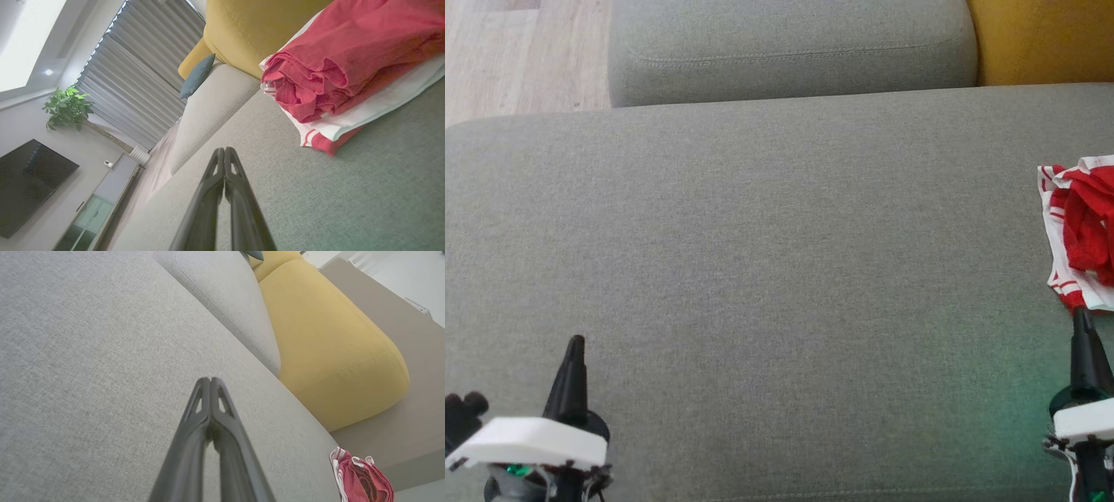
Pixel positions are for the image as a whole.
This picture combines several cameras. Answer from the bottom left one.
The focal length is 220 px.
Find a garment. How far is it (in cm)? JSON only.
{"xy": [364, 486], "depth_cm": 43.2}
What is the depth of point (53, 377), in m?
0.154
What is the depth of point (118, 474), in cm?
15.7
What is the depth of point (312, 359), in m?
0.793
